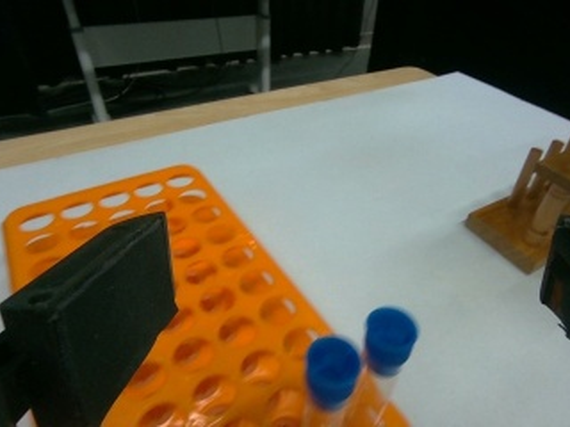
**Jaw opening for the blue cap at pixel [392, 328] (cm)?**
1.5cm

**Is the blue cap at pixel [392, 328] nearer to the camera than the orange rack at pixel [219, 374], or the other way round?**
the blue cap

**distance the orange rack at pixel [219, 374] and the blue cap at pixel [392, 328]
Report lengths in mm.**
92mm

